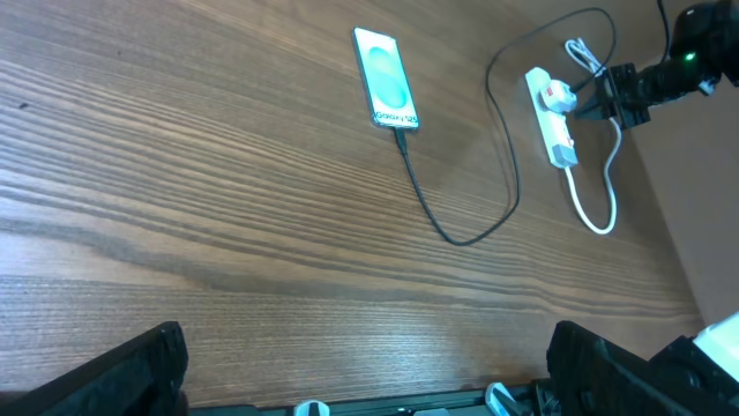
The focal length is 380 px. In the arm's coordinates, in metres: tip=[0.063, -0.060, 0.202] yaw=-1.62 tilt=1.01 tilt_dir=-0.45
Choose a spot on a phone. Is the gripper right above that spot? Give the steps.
Phone: at (381, 64)
Spot straight below the gripper: (203, 364)
Error right in the picture: about 0.147 m
Error up in the picture: about 0.363 m
Picture right, in the arm's axes = (cos(yaw), sin(yaw)) = (cos(-1.62), sin(-1.62)) = (-0.049, -0.999)
Picture up, in the arm's axes = (-sin(yaw), cos(yaw)) = (0.999, -0.049)
Move = error right * picture right + error up * picture up = 0.147 * (-0.049, -0.999) + 0.363 * (0.999, -0.049) = (0.355, -0.165) m
Target = tip + move = (0.063, -0.060) + (0.355, -0.165) = (0.418, -0.225) m
Length of the move = sqrt(0.355^2 + (-0.165)^2) = 0.391 m
Lined up (within 0.02 m)? 0.391 >= 0.02, so no
